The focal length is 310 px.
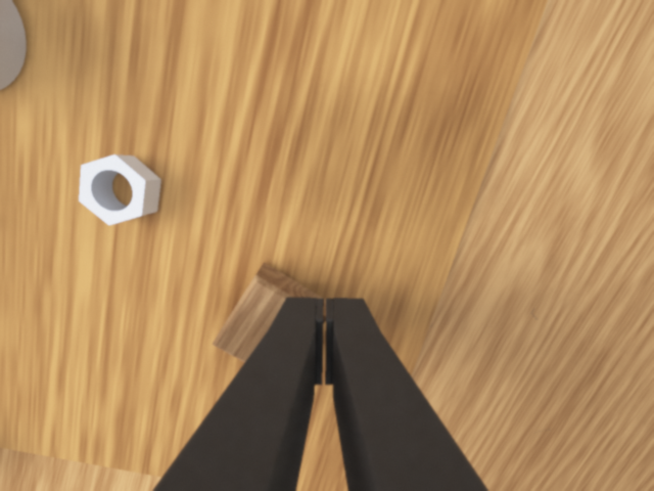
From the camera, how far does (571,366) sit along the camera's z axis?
12.9 cm

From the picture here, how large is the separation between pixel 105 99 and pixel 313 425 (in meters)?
0.14

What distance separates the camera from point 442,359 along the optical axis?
127mm

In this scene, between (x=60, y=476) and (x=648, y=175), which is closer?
(x=648, y=175)

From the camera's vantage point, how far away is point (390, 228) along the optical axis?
0.368 feet

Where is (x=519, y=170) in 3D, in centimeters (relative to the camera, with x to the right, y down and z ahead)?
(6.7, -2.6, 11.0)

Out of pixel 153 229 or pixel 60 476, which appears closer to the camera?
pixel 153 229

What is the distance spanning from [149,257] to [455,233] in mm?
110

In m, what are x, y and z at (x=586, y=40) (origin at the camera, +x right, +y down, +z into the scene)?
(0.083, -0.066, 0.101)

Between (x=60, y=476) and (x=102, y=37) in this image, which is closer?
(x=102, y=37)

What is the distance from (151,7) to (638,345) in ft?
0.70

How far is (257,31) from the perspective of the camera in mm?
97

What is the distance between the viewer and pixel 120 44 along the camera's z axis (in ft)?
0.32

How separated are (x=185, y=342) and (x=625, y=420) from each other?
0.19 meters

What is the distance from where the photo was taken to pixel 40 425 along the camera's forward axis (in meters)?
0.13

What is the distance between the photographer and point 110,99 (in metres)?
0.10

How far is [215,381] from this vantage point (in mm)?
126
